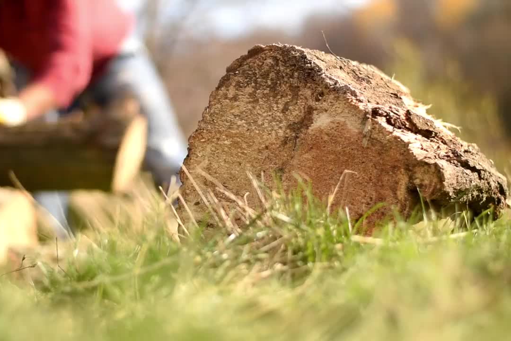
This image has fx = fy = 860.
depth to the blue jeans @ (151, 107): 219.9 cm
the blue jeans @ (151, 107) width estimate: 50.1 cm
